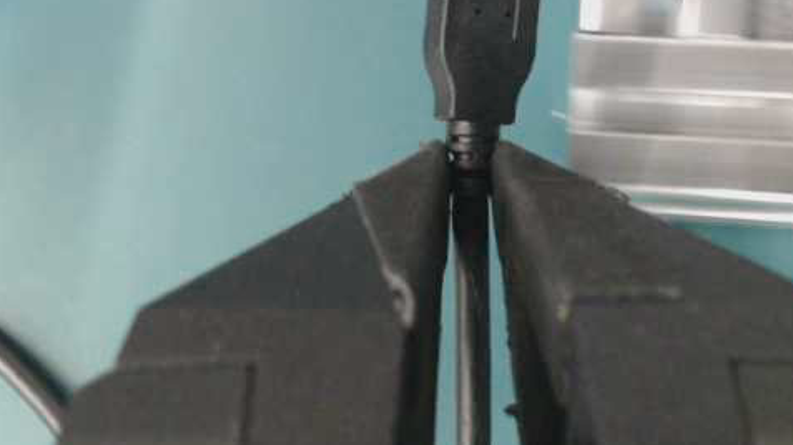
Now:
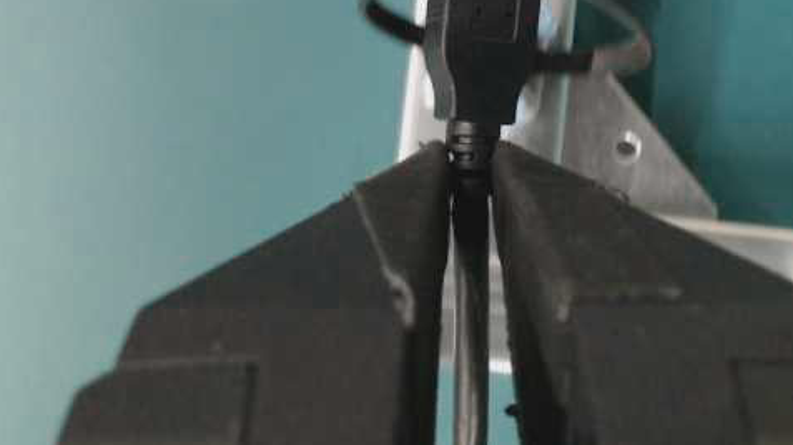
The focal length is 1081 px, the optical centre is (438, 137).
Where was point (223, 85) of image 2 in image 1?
out of view
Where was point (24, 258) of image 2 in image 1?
[226, 145]
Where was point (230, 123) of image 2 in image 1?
[413, 14]
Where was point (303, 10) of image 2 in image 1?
out of view
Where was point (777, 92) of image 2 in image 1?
out of view
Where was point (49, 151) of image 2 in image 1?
[246, 49]
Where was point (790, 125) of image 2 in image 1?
out of view
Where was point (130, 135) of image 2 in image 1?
[321, 30]
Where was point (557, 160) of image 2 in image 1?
out of view
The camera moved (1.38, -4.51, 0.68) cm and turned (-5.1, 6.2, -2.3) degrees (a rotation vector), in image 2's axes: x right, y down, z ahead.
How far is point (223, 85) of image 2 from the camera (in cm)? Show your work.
In image 1: out of view, so can't triangulate
Depth by eye ≈ 22.3 cm
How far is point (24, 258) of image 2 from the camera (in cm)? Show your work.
In image 1: (226, 145)
Lens distortion: small
Without the rotation = (226, 145) rotated by (5.1, -6.2, 2.3) degrees = (102, 36)
Disparity in y = 36 - 258 = -222 px
Pixels from centre = 36 - 137 = -101 px
Depth = (focal length * move down - pixels from centre * move ahead) / disparity = (1081 * (-4.51) - (-101) * 0.68) / (-222) = (-4875.31 - (-68.68)) / (-222) = -4806.63 / (-222) = 21.7 cm
